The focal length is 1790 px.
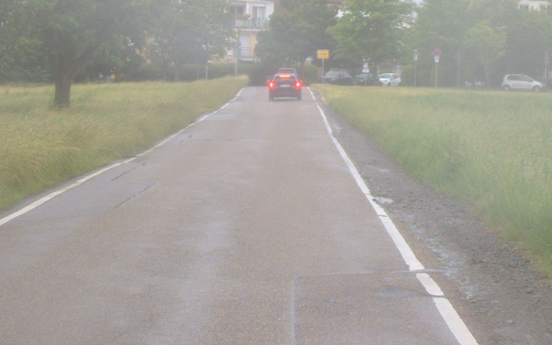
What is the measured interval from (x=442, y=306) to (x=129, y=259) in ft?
12.0

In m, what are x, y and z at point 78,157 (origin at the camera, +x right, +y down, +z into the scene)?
(-3.02, -0.23, 27.39)

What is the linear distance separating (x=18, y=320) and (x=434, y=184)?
54.7 ft

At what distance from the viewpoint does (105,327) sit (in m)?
11.3

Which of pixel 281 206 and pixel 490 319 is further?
pixel 281 206

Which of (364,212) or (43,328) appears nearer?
(43,328)

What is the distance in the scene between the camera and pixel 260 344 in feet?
35.0

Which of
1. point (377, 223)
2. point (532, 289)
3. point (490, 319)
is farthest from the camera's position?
point (377, 223)

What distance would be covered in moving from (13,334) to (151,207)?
10382 mm

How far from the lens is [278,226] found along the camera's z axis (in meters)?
18.9

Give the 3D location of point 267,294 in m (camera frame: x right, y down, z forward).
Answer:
(-0.06, 0.88, 13.07)

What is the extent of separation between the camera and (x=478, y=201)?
22.7 meters

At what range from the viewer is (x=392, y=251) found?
16.7 meters

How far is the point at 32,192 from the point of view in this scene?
2460cm

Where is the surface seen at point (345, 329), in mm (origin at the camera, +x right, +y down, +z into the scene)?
(441, 987, 11392)

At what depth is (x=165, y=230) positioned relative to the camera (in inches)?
719

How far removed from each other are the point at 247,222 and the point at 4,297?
6.48 m

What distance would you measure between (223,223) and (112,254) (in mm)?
3106

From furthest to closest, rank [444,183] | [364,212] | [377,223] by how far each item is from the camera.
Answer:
[444,183] > [364,212] > [377,223]

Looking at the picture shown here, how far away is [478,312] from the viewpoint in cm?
1259

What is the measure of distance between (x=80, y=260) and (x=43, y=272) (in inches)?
36.4

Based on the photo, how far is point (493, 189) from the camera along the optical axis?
22.0 m

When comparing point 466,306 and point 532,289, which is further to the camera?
point 532,289
